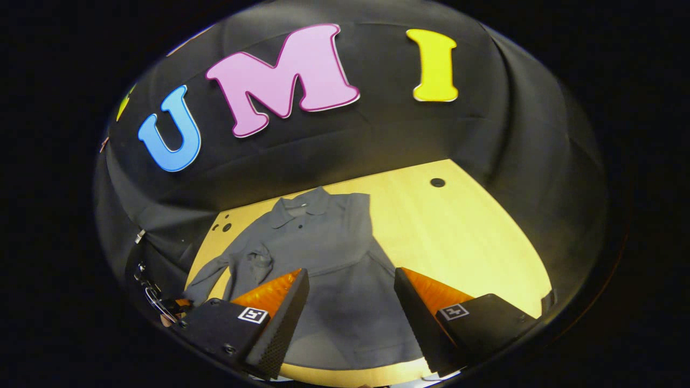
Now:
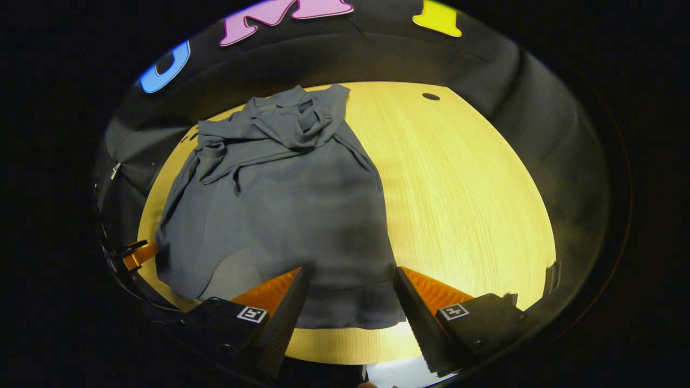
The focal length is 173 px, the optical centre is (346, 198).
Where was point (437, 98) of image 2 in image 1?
[443, 183]
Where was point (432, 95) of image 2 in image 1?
[438, 180]
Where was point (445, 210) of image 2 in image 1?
hidden
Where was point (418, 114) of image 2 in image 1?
[429, 211]
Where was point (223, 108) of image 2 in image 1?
[250, 199]
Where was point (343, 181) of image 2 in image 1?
[382, 290]
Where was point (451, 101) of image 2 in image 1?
[454, 179]
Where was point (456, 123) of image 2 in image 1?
[461, 211]
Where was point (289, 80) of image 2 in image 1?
[310, 179]
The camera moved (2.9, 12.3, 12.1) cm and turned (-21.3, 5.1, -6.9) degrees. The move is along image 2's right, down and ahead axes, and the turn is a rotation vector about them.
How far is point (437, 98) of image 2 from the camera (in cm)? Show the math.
Same point in image 1: (443, 183)
Lens distortion: too large to triangulate
Depth ~ 39.9 cm
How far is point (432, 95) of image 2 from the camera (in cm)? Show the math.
Same point in image 1: (438, 180)
Lens distortion: too large to triangulate
Depth ~ 40.8 cm
